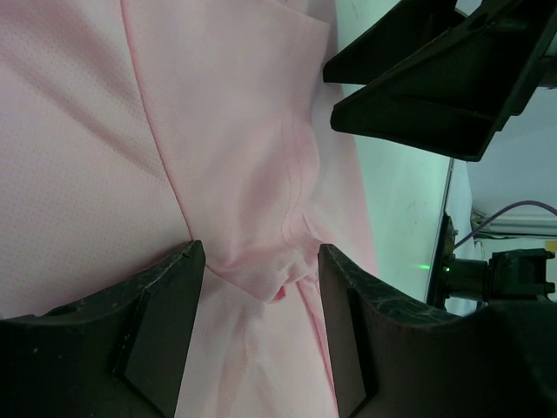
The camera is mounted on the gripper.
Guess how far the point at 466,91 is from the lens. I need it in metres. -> It's about 0.166 m away.
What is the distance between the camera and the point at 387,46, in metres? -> I'd say 0.229 m.
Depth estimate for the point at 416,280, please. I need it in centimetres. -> Its depth is about 44.7 cm.
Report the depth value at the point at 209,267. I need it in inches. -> I'd estimate 6.2 in.
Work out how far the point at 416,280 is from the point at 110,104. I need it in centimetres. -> About 42.9 cm apart.
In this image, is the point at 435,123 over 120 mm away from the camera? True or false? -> true
